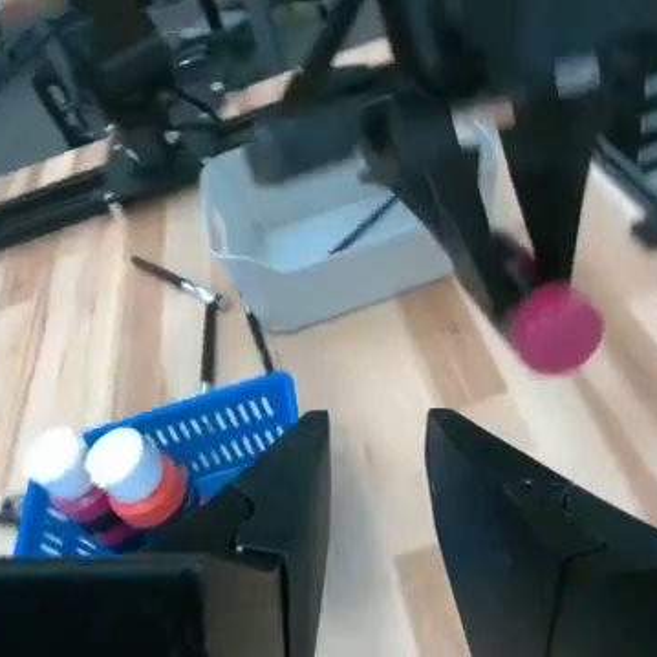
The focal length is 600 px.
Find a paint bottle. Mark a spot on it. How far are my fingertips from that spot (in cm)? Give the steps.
Where the fingertips would meet: pixel (386, 436), depth: about 11.0 cm
Paint bottle: pixel (150, 489), depth: about 26.1 cm
Forward = object depth - fingertip depth = 26.1 - 11.0 = 15.1 cm
Right of the fingertips: about -9.0 cm
Down from the fingertips: about 5.0 cm
Distance = sqrt(forward^2 + right^2 + down^2) = sqrt(15.1^2 + (-9.0)^2 + 5.0^2) = 18.3 cm
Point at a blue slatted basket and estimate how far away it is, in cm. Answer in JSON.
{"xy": [220, 427], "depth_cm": 33.9}
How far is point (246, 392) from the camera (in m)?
0.325
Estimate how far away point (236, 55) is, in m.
2.602
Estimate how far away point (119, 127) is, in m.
0.578
